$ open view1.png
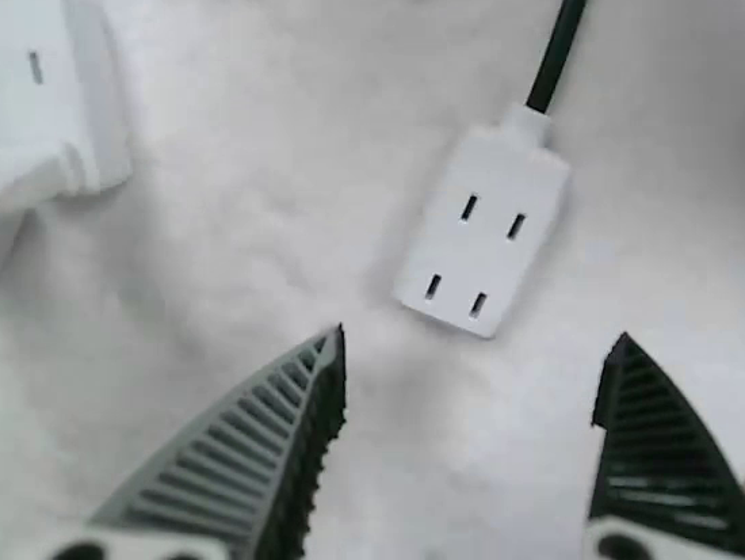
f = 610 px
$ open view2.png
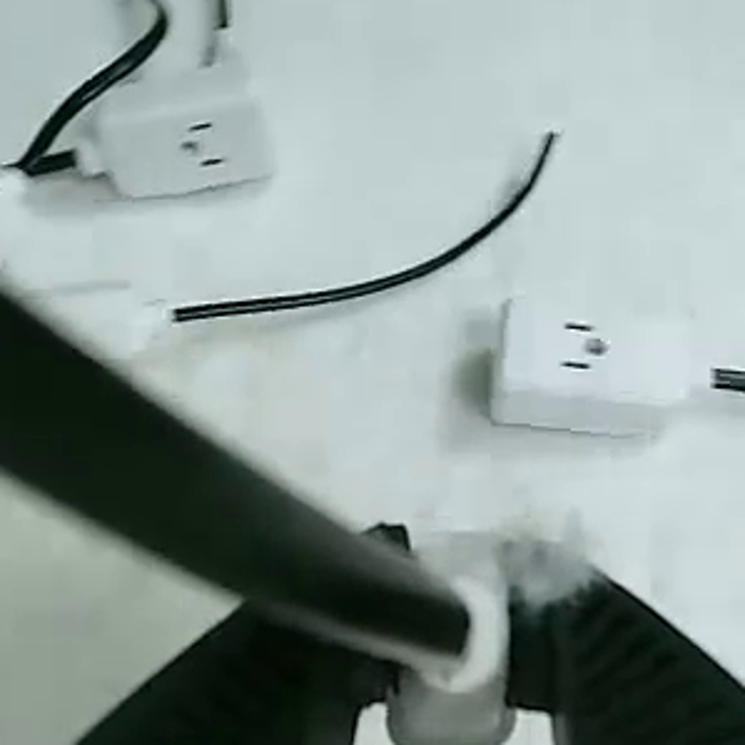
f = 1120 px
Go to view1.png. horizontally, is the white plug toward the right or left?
right
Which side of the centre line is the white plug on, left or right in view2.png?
right
